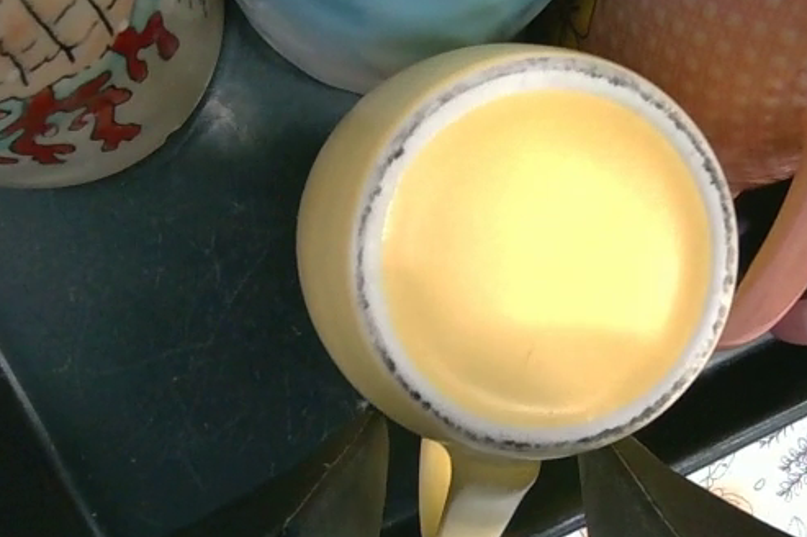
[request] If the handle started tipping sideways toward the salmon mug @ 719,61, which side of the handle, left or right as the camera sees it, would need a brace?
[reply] right
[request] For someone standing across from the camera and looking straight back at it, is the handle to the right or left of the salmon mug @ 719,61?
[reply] right
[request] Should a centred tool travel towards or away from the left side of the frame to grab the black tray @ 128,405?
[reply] towards
